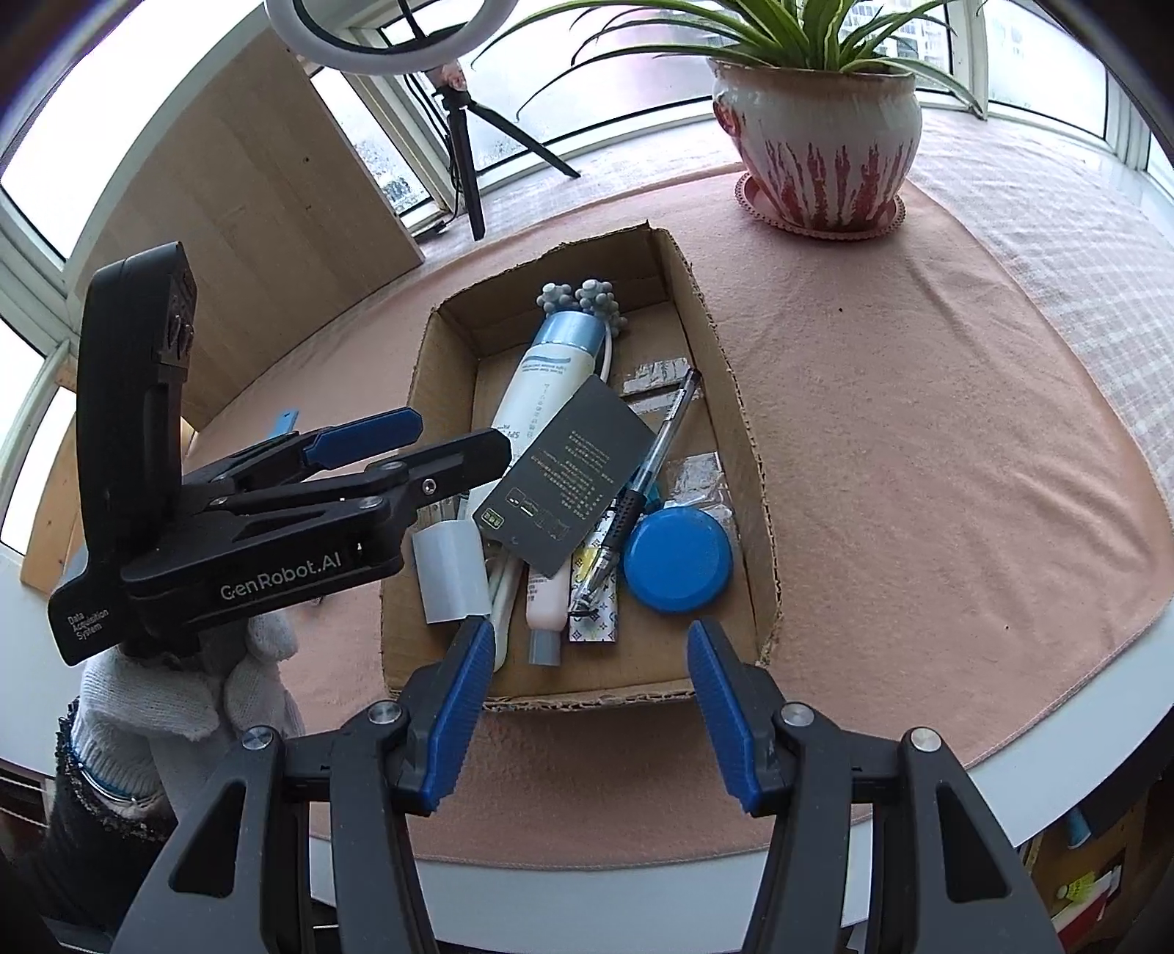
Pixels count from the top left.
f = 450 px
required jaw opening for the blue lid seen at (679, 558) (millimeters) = 49
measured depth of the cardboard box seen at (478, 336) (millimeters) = 314
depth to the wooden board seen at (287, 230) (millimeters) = 384
